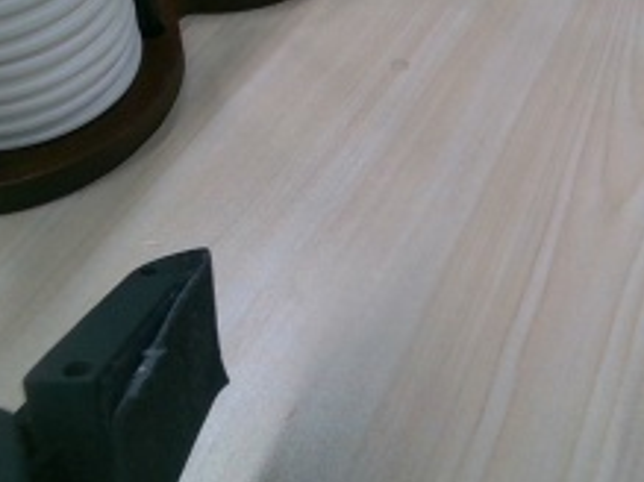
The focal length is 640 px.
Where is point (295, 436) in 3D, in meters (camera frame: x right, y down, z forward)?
(-0.006, 0.043, 0.142)

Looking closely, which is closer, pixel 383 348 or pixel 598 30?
pixel 383 348

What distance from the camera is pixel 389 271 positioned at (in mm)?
166

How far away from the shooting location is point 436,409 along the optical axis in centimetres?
14.6

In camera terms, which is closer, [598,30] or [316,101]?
[316,101]

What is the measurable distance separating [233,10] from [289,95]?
0.143 feet

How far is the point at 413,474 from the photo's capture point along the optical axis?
0.453 ft

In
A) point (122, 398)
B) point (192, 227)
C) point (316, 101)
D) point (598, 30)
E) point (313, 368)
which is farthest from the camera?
point (598, 30)

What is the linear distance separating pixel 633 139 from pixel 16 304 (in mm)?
182

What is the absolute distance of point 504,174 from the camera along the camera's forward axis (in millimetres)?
186

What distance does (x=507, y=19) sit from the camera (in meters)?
0.226

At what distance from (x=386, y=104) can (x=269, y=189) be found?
0.049 meters

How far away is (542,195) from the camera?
0.182 meters

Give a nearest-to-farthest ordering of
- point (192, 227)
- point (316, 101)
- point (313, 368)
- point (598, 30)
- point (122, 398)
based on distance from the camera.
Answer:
point (122, 398) < point (313, 368) < point (192, 227) < point (316, 101) < point (598, 30)

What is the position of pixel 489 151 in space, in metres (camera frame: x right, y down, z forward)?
(0.051, -0.027, 0.191)

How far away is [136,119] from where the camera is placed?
0.179 m

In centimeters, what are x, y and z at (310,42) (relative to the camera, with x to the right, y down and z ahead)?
(-0.3, -6.6, 21.4)

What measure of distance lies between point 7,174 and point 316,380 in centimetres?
9.2

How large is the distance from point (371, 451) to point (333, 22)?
146mm

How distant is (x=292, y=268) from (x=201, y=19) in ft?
0.335

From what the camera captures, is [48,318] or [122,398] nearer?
[122,398]

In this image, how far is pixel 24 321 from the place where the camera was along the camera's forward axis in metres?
0.156

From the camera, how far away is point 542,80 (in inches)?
8.23
